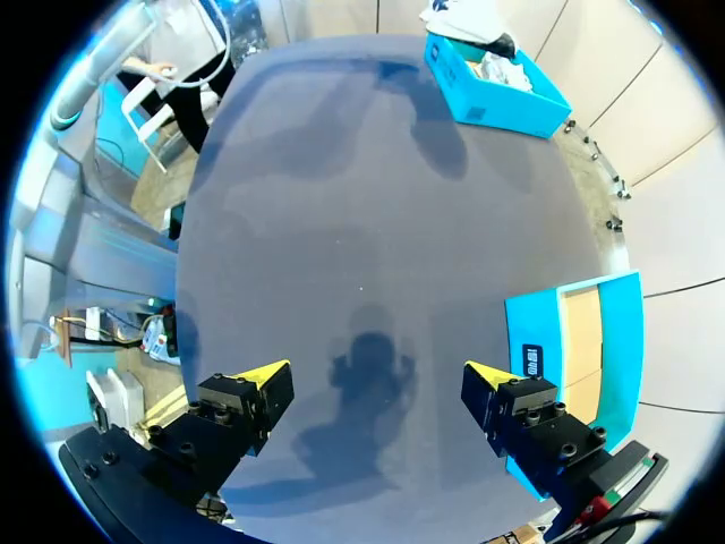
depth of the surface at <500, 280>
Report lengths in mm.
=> 389 mm
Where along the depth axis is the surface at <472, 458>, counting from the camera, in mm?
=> 331 mm
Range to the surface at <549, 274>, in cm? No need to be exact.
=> 39 cm
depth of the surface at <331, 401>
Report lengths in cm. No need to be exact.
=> 35 cm
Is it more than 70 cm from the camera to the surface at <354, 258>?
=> no
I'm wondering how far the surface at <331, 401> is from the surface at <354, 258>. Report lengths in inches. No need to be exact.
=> 9 in
